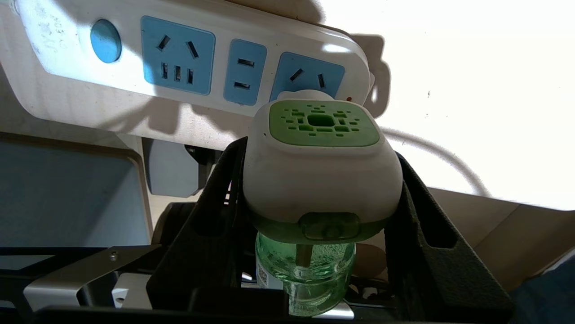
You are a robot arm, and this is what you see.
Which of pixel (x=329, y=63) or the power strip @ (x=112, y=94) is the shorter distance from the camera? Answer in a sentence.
Of pixel (x=329, y=63) and the power strip @ (x=112, y=94), the one in front from the camera's view is pixel (x=329, y=63).
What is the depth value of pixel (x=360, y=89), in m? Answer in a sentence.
Looking through the camera, pixel (x=360, y=89) is about 0.168 metres away.
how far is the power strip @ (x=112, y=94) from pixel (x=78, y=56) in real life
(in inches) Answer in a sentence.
A straight line from pixel (x=78, y=56) to the power strip @ (x=112, y=94) would be 1.7 inches long.
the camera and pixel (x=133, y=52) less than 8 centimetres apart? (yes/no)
No
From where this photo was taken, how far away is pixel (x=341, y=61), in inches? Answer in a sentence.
In this image, the depth of pixel (x=341, y=61) is roughly 6.1 inches.
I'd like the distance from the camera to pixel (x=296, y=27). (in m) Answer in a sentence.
Along the camera's viewing axis, pixel (x=296, y=27) is 0.150 metres out.
